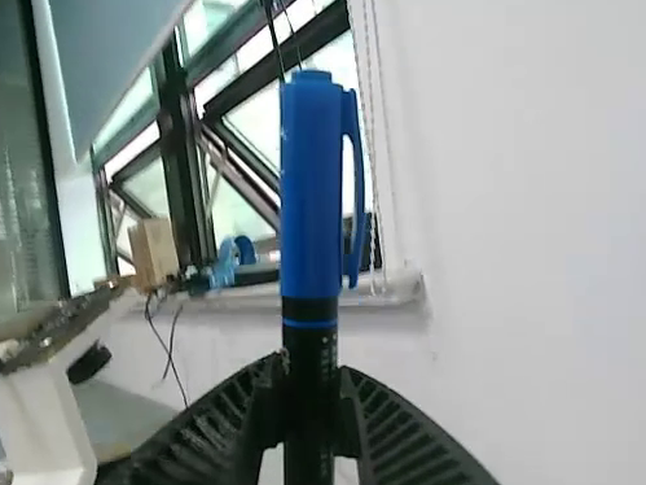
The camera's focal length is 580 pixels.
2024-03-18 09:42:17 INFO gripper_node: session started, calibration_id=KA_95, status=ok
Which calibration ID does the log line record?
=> The calibration ID is KA_95.
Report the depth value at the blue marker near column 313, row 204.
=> 11.6cm
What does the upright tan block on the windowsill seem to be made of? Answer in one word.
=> Wood
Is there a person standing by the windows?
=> No, nobody is visible by the windows.
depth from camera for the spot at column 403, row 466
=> 9.1cm
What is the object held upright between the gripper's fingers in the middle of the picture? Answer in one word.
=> Marker
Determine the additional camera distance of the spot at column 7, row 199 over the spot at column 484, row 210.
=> 147.8cm
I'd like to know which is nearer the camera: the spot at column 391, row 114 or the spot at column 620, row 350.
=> The spot at column 620, row 350
